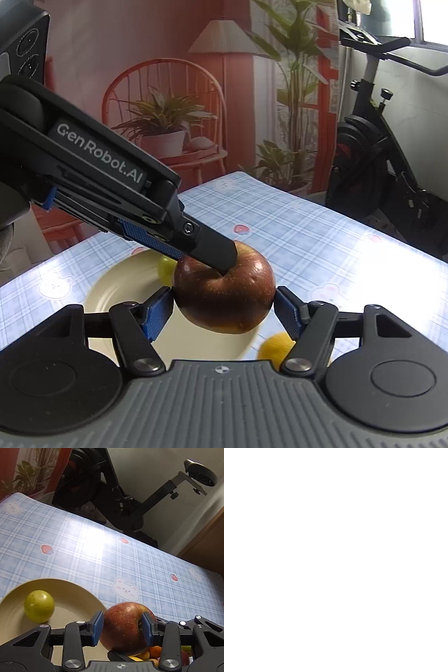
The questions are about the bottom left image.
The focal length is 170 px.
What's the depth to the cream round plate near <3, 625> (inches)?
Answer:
7.0
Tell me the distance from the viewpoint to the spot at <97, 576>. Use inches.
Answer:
13.2
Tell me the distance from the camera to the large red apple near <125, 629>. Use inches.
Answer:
5.1
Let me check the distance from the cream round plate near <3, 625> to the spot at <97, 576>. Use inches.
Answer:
8.1
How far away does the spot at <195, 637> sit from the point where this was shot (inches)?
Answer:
3.0
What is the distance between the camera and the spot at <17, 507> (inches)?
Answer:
14.4
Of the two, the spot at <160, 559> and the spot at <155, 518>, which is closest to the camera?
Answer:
spot at <160, 559>
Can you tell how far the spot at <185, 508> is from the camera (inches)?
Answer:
44.3
